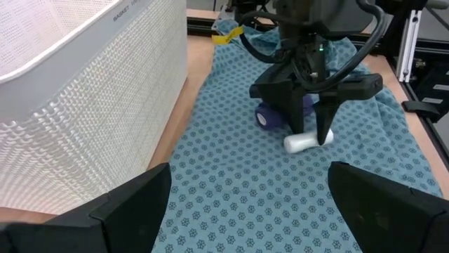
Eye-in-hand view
Left or right: which lateral move takes the gripper away from the dark blue block at pixel (270, 115)?
(A) right (B) left
Answer: B
The small white tube at pixel (307, 141) to the right of fingertips?
(A) No (B) Yes
Answer: B
